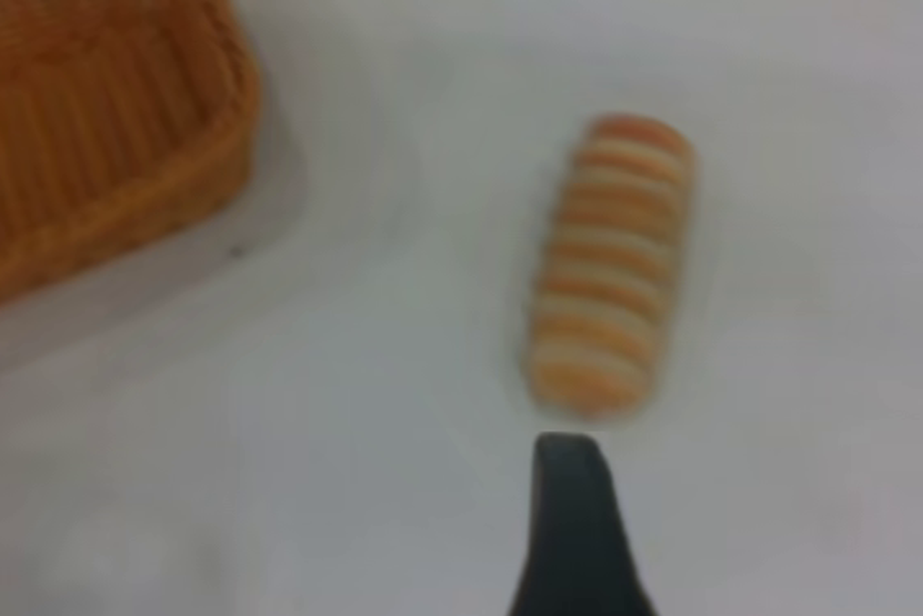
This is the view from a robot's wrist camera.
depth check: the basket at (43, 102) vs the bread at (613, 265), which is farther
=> The basket.
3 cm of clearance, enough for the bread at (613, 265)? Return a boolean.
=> False
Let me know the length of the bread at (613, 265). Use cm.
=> 14.0 cm.
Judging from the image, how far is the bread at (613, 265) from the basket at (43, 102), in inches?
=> 12.8 in.
